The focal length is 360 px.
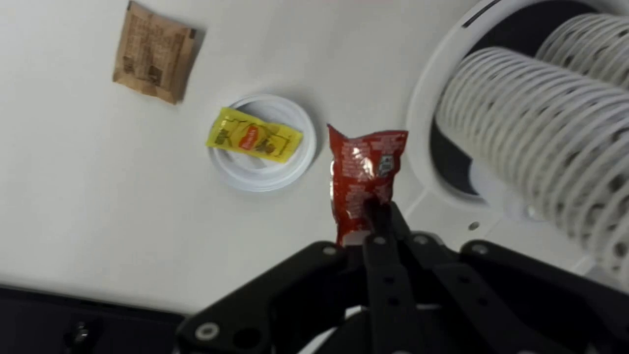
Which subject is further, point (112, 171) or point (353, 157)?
point (112, 171)

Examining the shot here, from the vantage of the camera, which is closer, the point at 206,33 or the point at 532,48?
the point at 206,33

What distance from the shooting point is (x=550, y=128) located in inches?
8.73

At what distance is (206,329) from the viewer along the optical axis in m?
0.09

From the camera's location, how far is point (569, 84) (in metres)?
0.23

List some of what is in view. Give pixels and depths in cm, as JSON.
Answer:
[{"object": "red packet", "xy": [365, 167], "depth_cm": 14.9}]

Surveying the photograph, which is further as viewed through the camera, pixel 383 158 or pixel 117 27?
pixel 117 27

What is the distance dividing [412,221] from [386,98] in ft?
0.54

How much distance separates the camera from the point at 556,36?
0.31 m

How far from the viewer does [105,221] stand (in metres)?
0.35

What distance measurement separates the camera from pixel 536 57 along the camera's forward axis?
1.057 ft

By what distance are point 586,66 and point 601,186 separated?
13.8 centimetres

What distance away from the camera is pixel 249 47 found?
0.29m

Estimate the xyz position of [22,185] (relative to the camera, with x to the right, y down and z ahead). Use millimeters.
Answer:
(-253, 5, 310)

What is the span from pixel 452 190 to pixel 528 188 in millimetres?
146

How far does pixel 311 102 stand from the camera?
1.068 ft

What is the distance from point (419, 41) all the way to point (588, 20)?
0.446 feet

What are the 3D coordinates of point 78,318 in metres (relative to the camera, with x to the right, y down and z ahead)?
(-0.246, 0.144, 0.372)
